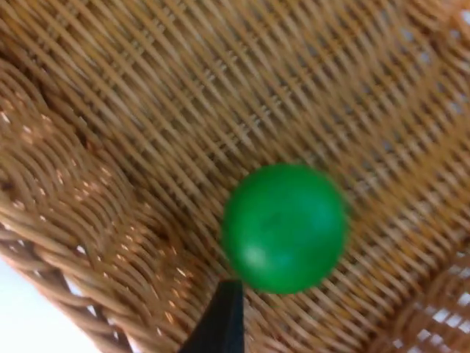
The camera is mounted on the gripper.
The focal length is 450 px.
width of the green ball (inches): 1.8
estimated 3D distance, the weave at (147, 110) to the green ball at (284, 226) (inches): 2.7
measured depth of the weave (inches): 6.7
